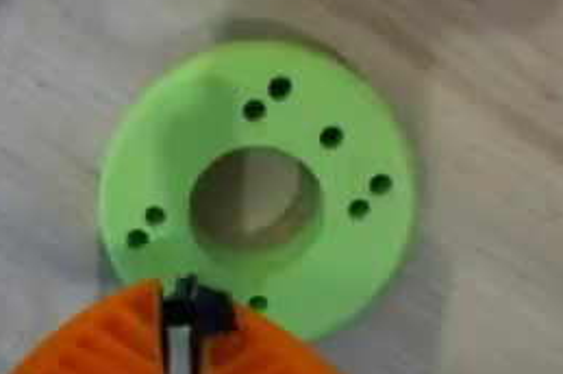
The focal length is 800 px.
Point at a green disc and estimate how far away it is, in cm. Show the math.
Location: (257, 94)
Edges: (115, 133), (411, 227)
Size in the image = sqrt((411 - 115)^2 + (227 - 133)^2) = 311 px
Physical size ≈ 8.6 cm
Depth = focal length * physical size / size in the image = 800 * 8.6 / 311 = 22.1 cm
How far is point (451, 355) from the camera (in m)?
0.257
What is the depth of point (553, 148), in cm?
22.9
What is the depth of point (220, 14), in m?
0.218
